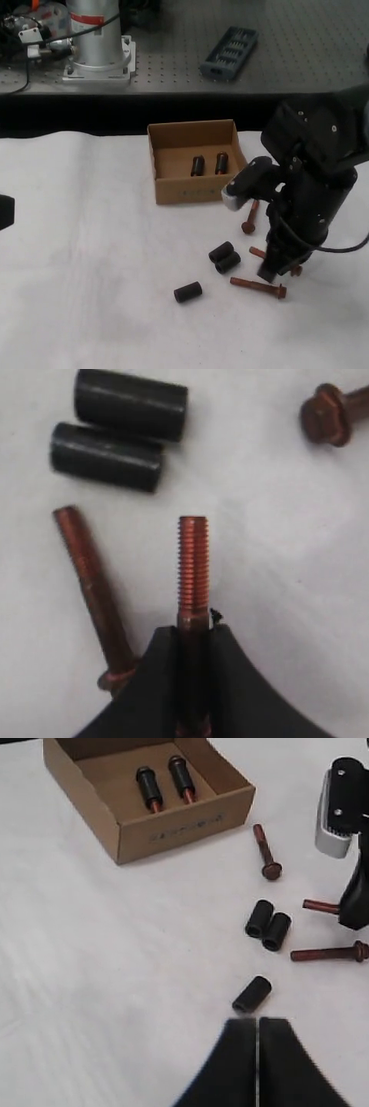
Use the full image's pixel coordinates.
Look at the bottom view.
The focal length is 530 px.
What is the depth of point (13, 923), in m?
0.435
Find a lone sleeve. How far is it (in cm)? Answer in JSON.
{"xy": [251, 993], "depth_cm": 43.1}
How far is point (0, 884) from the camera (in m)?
0.452
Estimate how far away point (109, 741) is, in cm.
57.2
